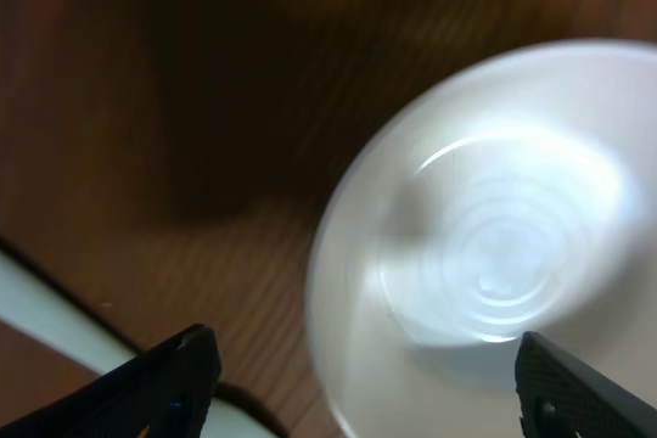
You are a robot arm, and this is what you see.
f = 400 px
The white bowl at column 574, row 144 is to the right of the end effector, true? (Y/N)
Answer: Y.
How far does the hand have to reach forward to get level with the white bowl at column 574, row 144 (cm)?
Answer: Approx. 5.6 cm.
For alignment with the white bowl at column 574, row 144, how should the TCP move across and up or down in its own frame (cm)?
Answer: Right by 7.0 cm, up by 3.9 cm.
